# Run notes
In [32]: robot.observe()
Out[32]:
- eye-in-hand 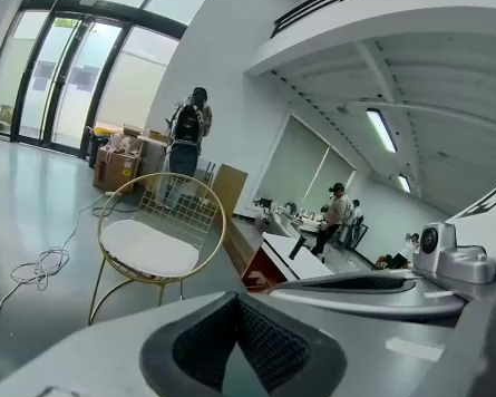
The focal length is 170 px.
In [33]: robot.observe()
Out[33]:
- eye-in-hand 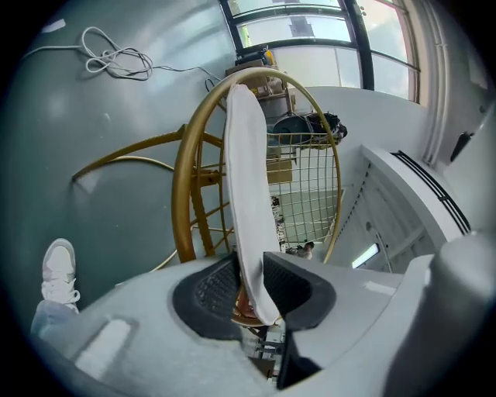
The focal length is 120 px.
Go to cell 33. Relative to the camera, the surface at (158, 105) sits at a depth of 0.39 m.
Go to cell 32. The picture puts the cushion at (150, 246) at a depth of 0.59 m.
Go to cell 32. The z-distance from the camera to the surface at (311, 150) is 3.93 m.
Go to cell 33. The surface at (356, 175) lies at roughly 2.27 m from the camera.
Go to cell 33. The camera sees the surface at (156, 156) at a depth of 0.42 m.
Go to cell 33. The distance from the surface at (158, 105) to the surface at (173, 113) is 0.10 m.
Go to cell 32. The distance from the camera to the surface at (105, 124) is 2.11 m.
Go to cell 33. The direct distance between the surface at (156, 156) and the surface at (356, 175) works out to 3.58 m.
